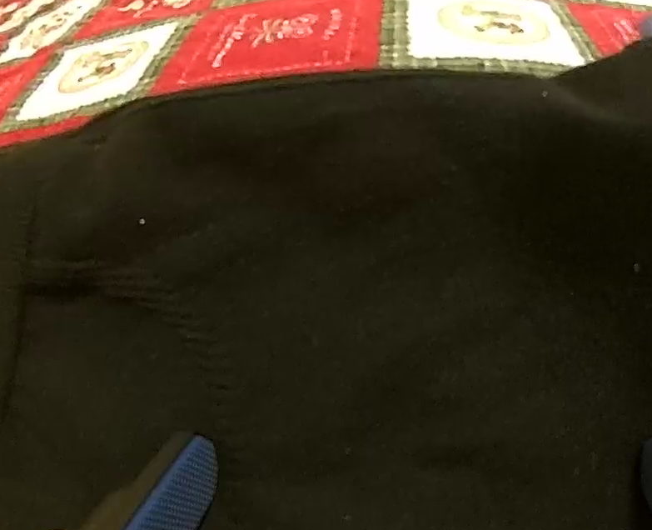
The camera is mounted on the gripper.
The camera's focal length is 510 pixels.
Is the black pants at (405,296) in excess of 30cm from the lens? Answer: nope
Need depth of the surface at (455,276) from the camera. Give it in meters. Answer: approximately 0.114m
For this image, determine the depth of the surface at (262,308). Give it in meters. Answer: approximately 0.117m
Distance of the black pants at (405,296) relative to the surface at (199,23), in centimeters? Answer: approximately 21.0cm
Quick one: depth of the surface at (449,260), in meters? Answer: approximately 0.116m
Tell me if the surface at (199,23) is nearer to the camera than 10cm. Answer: nope
